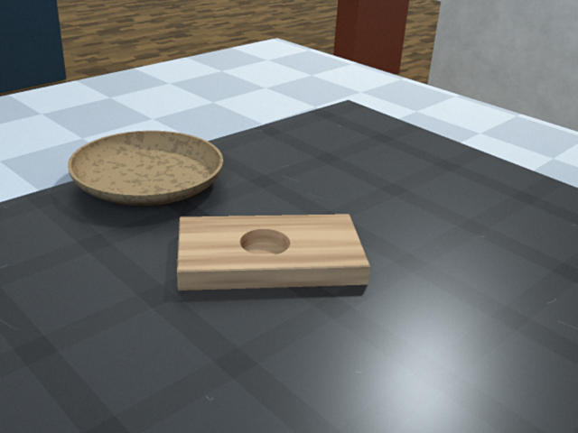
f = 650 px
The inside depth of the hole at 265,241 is 0.7 centimetres.
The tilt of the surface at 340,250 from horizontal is 0°.
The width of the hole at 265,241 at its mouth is 2.0 centimetres.
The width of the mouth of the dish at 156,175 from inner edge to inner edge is 7.0 centimetres.
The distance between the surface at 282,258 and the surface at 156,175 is 10.0 centimetres.
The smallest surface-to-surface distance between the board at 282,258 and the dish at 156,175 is 1.8 centimetres.
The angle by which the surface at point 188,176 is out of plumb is 90°.
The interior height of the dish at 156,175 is 0.8 centimetres.
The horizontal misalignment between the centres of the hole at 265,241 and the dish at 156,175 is 8.9 centimetres.
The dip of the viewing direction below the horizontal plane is 30°.
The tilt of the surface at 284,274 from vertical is 0°.
